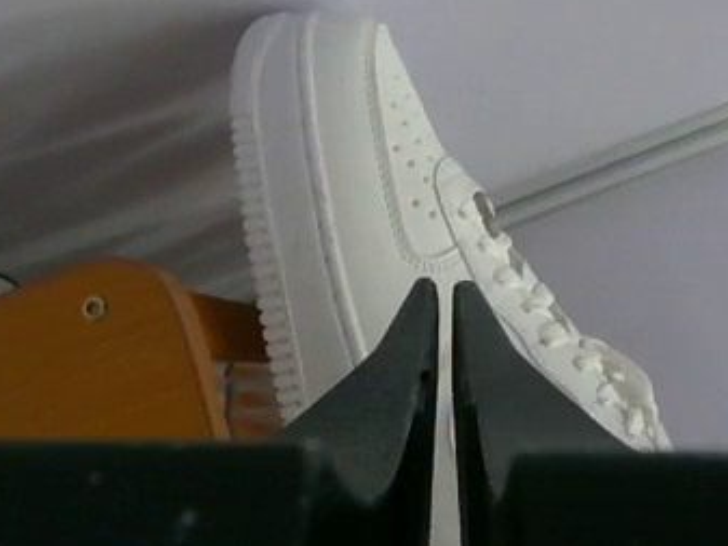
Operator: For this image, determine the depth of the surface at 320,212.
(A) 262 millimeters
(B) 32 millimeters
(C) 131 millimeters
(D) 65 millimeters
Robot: (A)
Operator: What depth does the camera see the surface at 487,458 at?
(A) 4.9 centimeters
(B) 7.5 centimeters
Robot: (B)
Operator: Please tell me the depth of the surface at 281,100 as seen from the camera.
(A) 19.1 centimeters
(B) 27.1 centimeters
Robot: (B)
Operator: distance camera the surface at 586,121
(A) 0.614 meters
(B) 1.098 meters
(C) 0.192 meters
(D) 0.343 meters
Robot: (A)
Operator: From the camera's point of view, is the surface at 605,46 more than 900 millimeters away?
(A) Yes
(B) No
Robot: (B)
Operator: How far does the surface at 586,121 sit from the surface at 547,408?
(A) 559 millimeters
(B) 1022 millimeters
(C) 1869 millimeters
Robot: (A)
